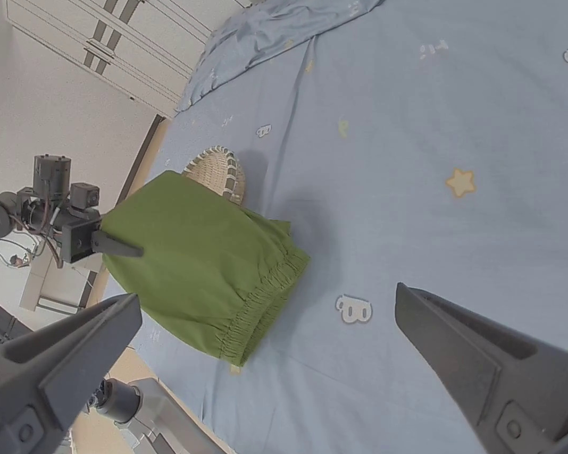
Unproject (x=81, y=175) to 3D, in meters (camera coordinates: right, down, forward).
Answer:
(-2.471, -0.517, 2.803)

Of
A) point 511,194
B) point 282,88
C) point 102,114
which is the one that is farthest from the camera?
point 102,114

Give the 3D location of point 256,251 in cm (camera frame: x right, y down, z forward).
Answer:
(-3.4, 3.1, 34.9)

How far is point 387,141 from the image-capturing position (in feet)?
1.258

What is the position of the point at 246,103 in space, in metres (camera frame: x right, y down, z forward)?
(-0.108, -0.358, 0.743)

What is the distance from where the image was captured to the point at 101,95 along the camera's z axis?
2.856m

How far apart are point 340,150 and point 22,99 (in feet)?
12.688

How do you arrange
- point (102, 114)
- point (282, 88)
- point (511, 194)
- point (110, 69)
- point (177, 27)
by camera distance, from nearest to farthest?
point (511, 194), point (282, 88), point (177, 27), point (110, 69), point (102, 114)

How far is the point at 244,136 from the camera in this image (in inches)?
26.61

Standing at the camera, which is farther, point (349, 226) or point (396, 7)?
point (396, 7)

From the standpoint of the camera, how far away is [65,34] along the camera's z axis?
133.6 cm

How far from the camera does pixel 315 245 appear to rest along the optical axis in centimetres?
42.0

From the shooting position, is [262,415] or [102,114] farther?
[102,114]

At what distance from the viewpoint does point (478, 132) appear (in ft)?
0.955

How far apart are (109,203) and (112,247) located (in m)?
3.431

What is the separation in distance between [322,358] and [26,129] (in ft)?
12.527

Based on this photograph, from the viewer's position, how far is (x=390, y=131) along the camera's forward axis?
0.385 metres

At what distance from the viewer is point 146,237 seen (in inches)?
13.16

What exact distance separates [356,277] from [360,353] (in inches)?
3.69

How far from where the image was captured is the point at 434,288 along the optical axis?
0.289 m

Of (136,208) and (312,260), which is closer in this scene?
(136,208)

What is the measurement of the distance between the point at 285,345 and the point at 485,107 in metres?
0.420

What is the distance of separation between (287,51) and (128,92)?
2049mm
